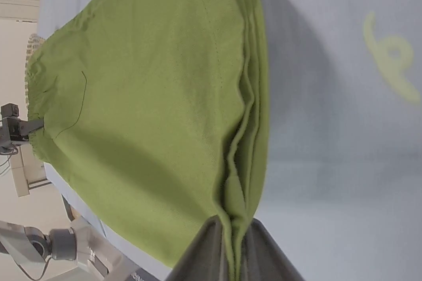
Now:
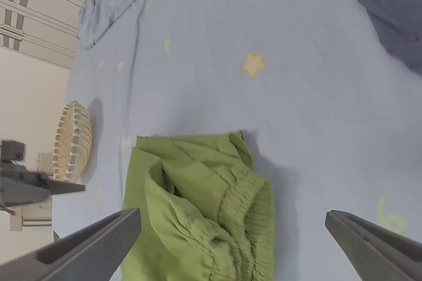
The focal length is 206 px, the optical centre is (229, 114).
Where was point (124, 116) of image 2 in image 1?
hidden
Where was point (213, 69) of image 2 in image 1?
out of view
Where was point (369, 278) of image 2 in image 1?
on the gripper
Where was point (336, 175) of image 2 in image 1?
out of view
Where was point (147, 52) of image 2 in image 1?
out of view
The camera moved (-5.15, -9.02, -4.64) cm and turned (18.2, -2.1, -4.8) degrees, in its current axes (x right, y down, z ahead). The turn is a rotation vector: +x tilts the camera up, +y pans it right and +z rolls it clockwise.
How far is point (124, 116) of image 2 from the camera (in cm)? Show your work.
Match in image 1: hidden, so can't triangulate
Depth by eye ≈ 45.1 cm
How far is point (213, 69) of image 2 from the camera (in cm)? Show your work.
Match in image 1: out of view, so can't triangulate
Depth by eye ≈ 30.5 cm
